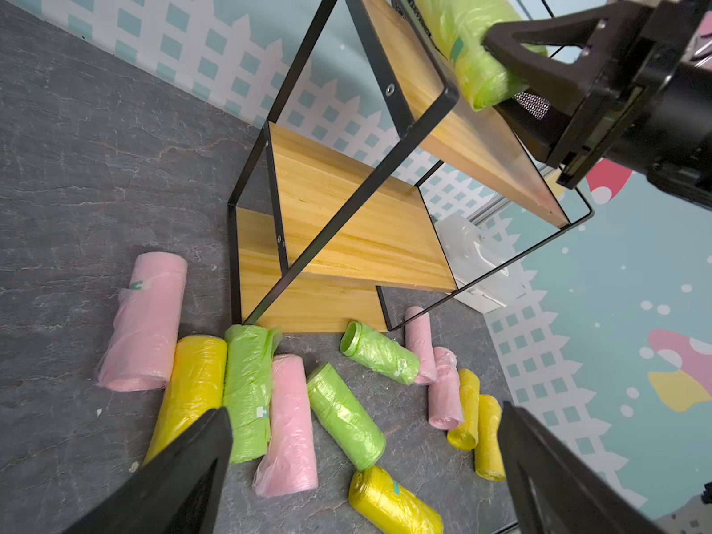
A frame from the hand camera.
Q: Okay, the spot at pixel (313, 25) versus the spot at pixel (541, 59): which one's closer to the camera? Reply in plain English.
A: Closer: the spot at pixel (541, 59)
Q: Okay, the spot at pixel (30, 193) versus the spot at pixel (583, 472): which one's closer to the camera? Reply in plain English.
A: Closer: the spot at pixel (583, 472)
Q: Okay, the spot at pixel (265, 407) versus the spot at pixel (123, 136): which one's closer to the camera? Reply in plain English.
A: Closer: the spot at pixel (265, 407)
Q: What depth does the camera see the spot at pixel (15, 135) at? Round it. Reply in plain English.
A: About 36 cm.
Q: How much is the distance from the spot at pixel (15, 135) to the spot at pixel (313, 25)? Round it. Reply in plain English.
A: About 38 cm, straight-line.
